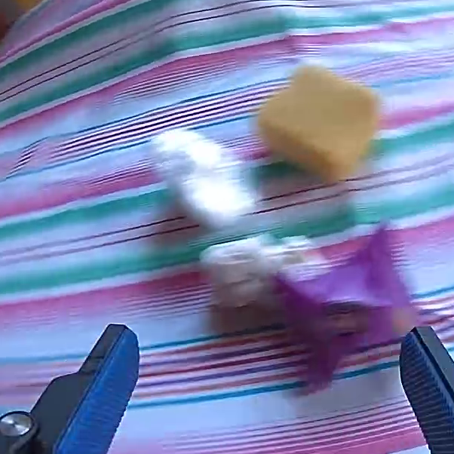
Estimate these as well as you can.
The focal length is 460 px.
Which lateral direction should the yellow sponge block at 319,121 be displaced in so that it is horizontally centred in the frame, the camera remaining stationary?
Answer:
left
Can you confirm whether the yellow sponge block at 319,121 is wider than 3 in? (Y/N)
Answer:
N
